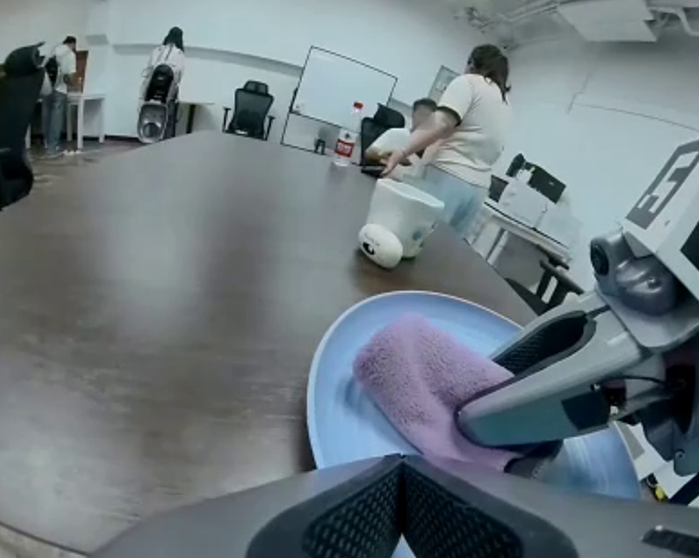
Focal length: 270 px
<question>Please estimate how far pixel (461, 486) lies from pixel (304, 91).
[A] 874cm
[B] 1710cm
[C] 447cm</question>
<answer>C</answer>
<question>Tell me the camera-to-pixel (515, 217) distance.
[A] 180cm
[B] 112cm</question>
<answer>A</answer>
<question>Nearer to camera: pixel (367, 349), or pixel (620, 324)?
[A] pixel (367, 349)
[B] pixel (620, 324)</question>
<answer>B</answer>
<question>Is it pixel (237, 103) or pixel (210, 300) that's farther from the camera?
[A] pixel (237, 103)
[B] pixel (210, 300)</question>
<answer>A</answer>
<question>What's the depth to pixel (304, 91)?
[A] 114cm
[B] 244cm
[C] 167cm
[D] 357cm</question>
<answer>D</answer>
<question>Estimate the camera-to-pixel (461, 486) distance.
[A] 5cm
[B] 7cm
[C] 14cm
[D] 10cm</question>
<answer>B</answer>
